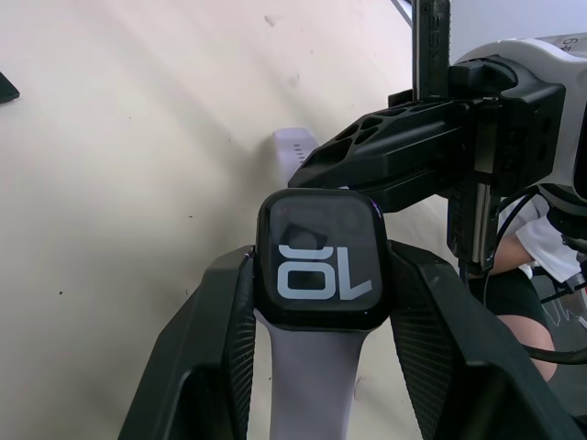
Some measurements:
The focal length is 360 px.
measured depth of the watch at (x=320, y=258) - 3.5 inches
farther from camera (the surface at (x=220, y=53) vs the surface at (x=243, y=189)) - The surface at (x=220, y=53)
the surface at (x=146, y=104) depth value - 6.1 inches
